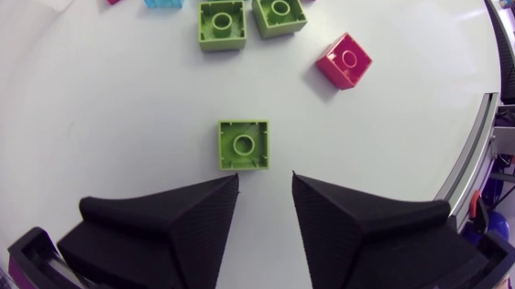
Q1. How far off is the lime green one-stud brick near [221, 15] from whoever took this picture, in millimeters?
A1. about 126 mm

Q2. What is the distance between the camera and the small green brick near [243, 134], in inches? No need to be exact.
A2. about 5 in

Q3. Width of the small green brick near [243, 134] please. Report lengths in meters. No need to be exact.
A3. about 0.03 m

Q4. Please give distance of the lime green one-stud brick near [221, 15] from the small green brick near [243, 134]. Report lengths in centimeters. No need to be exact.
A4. about 8 cm

